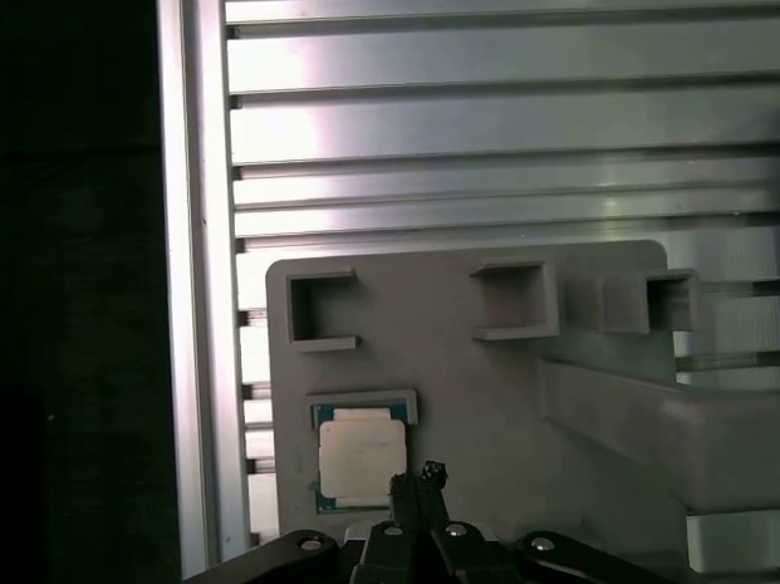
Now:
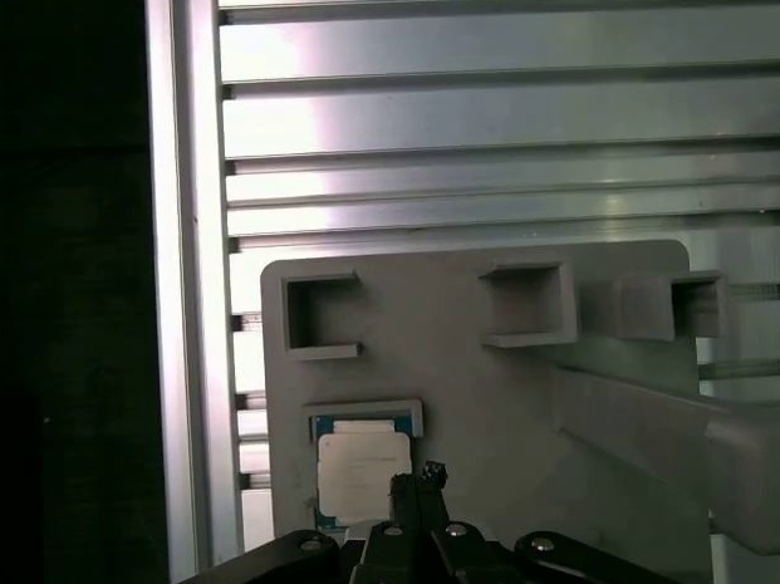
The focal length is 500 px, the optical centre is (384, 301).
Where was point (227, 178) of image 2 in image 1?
[235, 183]
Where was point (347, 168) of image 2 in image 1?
[348, 173]
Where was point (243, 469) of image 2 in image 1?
[249, 455]
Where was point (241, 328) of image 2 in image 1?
[247, 323]
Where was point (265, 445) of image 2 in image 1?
[270, 432]
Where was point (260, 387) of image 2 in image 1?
[265, 378]
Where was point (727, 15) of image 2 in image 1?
[702, 30]
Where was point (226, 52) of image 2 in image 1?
[233, 64]
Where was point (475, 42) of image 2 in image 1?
[466, 55]
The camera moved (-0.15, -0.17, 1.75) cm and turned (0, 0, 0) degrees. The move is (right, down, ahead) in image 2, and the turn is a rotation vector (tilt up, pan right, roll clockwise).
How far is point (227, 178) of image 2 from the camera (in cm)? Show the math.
In image 1: (235, 183)
Lens distortion: small
Without the rotation = (235, 183) rotated by (0, 0, 0) degrees = (235, 183)
Parallax in x = 235 - 227 = 8 px, too small to triangulate
Depth by eye: about 25.6 cm
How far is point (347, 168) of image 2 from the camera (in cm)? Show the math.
In image 1: (348, 173)
Lens distortion: small
Without the rotation = (348, 173) rotated by (0, 0, 0) degrees = (348, 173)
Parallax in y = 173 - 168 = 5 px, too small to triangulate
Depth by eye: about 25.8 cm
